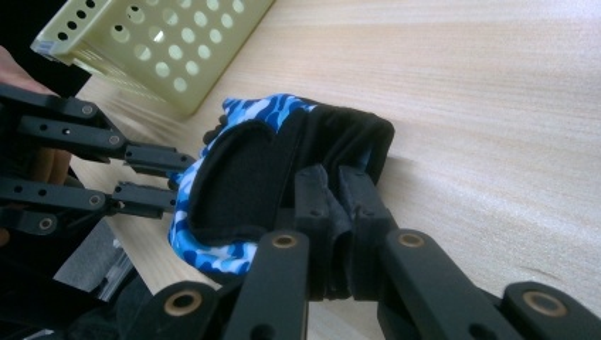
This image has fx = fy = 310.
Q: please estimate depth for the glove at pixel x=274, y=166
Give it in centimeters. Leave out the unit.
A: 10.6
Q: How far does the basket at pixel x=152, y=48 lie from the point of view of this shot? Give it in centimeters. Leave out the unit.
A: 19.8
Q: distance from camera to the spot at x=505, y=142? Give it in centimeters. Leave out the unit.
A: 10.8
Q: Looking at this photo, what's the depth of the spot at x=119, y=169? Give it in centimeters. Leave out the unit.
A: 25.8
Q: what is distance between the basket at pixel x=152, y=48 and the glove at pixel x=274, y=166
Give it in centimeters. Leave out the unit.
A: 14.8
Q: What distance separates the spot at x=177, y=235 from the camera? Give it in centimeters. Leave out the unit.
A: 9.9
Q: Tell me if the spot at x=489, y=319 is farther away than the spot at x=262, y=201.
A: no
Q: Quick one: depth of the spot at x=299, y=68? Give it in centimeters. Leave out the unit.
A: 19.3
